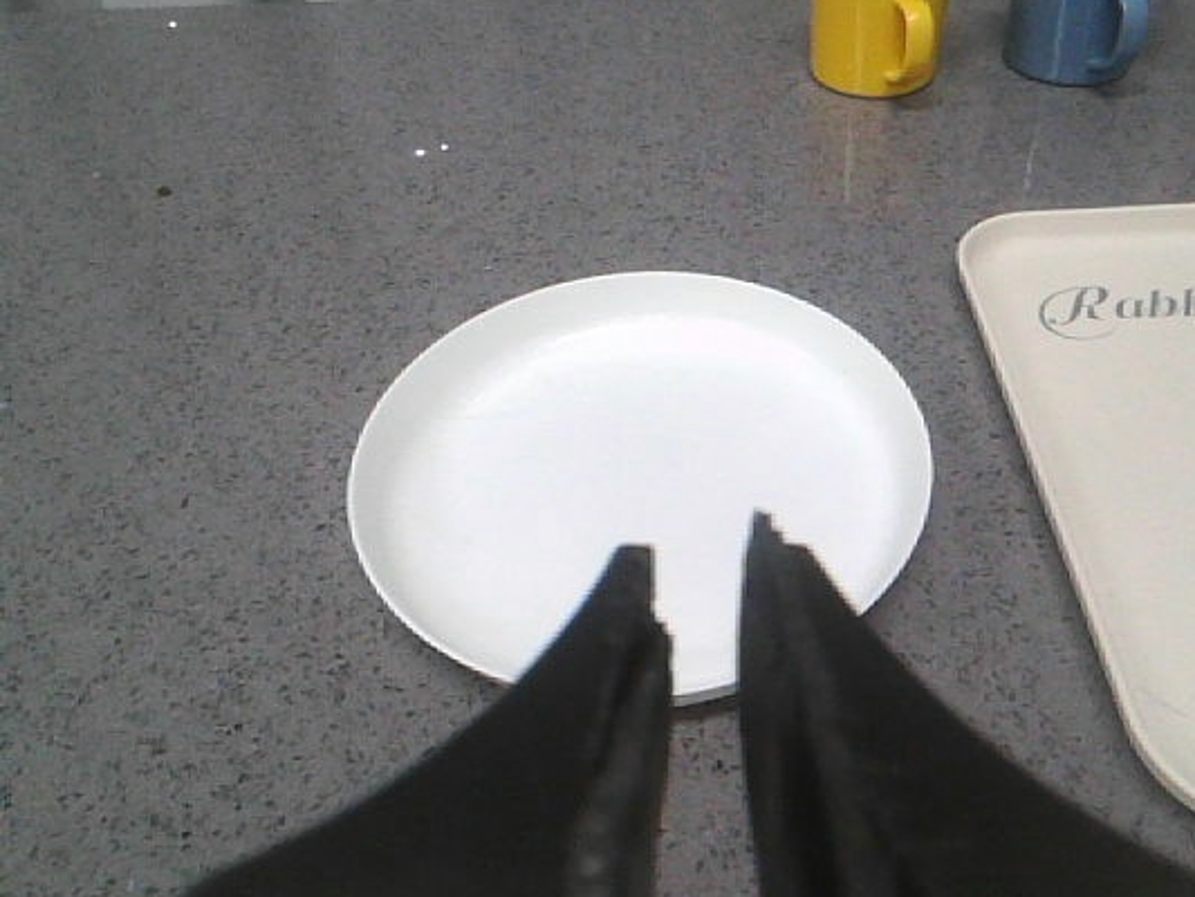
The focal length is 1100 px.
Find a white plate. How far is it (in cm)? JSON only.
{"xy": [599, 413], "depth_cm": 39.7}
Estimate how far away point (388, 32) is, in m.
0.646
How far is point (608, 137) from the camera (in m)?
0.550
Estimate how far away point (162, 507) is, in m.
0.369
